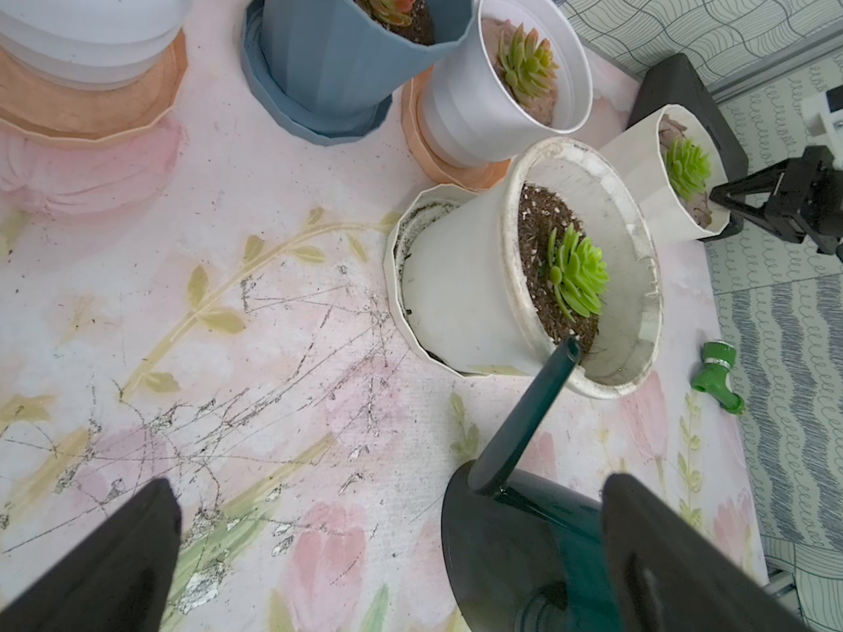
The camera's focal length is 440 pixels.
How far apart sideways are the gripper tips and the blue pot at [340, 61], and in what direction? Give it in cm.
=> 3.3 to the left
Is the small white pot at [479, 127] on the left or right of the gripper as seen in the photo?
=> right
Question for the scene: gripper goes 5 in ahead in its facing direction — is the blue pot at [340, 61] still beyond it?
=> yes
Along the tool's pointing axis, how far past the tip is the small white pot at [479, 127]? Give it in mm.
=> 301
